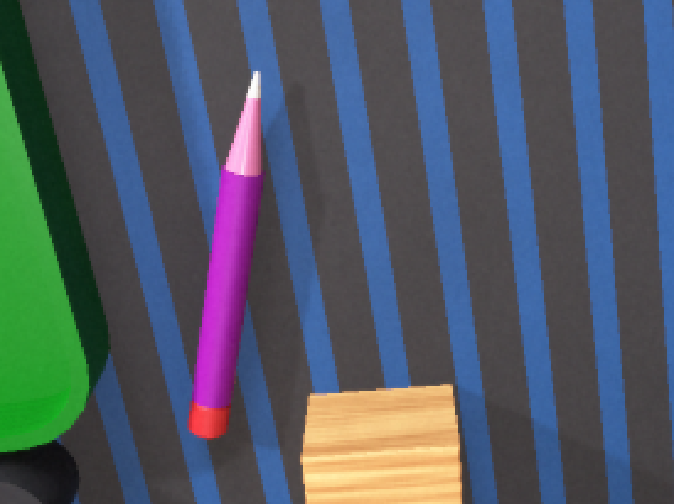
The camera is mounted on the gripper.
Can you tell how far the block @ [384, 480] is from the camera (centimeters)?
I'd say 25.8 centimeters.
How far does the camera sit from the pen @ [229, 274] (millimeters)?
265 millimeters, roughly.
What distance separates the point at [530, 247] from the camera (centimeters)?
That's 27.0 centimeters.
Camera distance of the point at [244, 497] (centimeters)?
Depth: 29.9 centimeters.
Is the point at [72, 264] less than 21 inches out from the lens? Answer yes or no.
Yes.
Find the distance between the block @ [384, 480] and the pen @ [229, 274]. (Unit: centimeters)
Around 6.2 centimeters.
